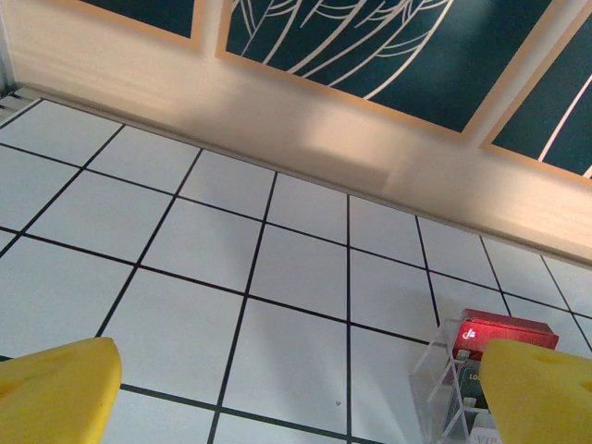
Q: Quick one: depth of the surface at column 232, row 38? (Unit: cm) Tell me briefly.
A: Maybe 41.5 cm.
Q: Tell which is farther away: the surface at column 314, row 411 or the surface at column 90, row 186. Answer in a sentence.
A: That's the surface at column 90, row 186.
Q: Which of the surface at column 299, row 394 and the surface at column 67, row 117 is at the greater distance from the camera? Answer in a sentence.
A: The surface at column 67, row 117 sits farther back.
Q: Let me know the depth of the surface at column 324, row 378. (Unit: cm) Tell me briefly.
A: Close to 29.9 cm.
